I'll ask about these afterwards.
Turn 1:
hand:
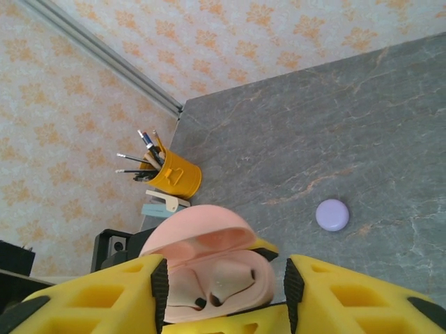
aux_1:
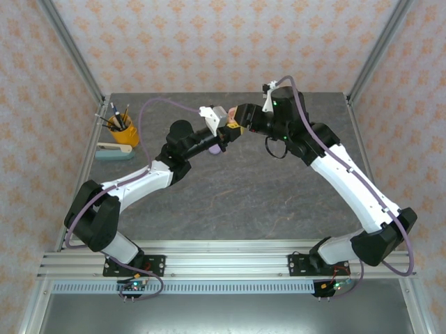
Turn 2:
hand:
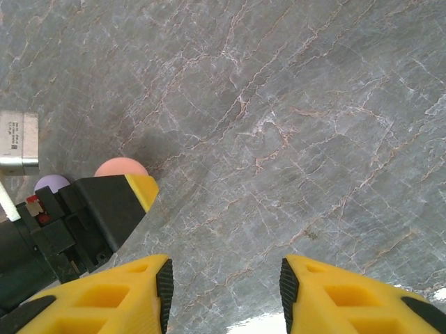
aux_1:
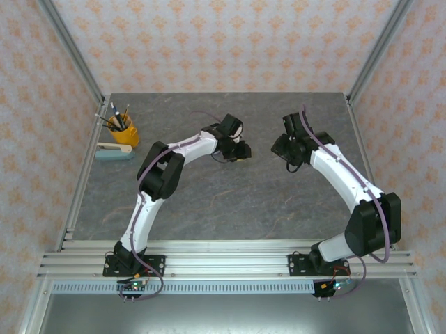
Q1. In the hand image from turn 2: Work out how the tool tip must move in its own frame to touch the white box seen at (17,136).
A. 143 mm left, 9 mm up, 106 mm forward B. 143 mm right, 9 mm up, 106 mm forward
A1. A. 143 mm left, 9 mm up, 106 mm forward

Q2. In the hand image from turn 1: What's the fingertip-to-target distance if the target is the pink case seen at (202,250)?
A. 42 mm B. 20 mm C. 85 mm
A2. B. 20 mm

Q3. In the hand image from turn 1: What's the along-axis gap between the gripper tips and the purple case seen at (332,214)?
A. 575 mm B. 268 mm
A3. B. 268 mm

